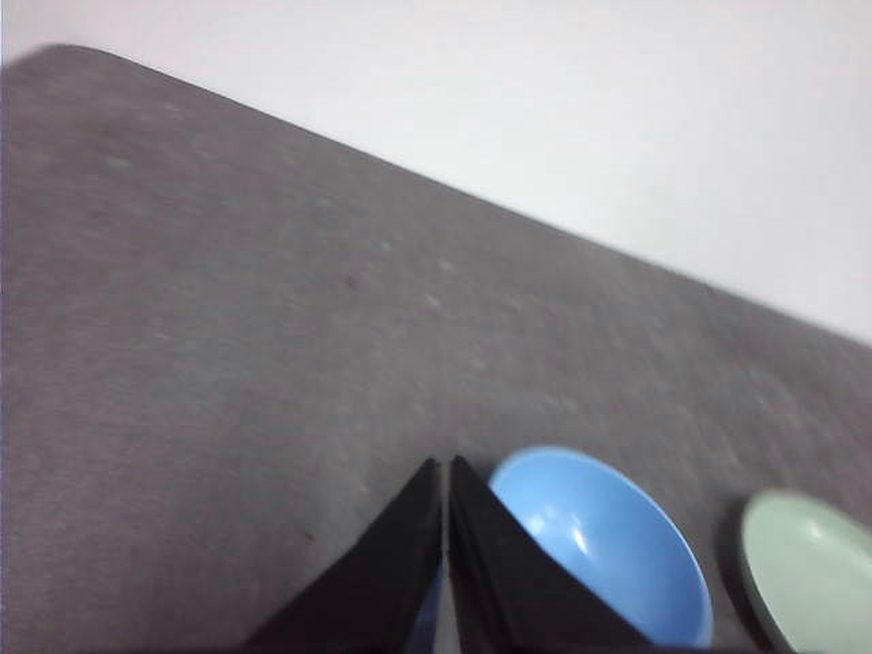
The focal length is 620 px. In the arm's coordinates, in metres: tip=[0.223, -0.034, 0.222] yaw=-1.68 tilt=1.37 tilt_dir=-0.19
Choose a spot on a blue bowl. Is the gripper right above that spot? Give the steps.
Blue bowl: pixel (606, 545)
Going straight down, the gripper lands: below the image
Offset right in the image ≈ 0.176 m
Offset up in the image ≈ 0.160 m
Image right, in the arm's axes = (cos(yaw), sin(yaw)) = (cos(-1.68), sin(-1.68)) = (-0.109, -0.994)
Image up, in the arm's axes = (-sin(yaw), cos(yaw)) = (0.994, -0.109)
Move = offset right × image right + offset up × image up = 0.176 × (-0.109, -0.994) + 0.160 × (0.994, -0.109) = (0.140, -0.192) m
Goal = tip + move = (0.223, -0.034) + (0.140, -0.192) = (0.363, -0.226) m
Length of the move = √(0.140² + (-0.192)²) = 0.238 m
Lined up (within 0.02 m)? 0.238 ≥ 0.02, so no
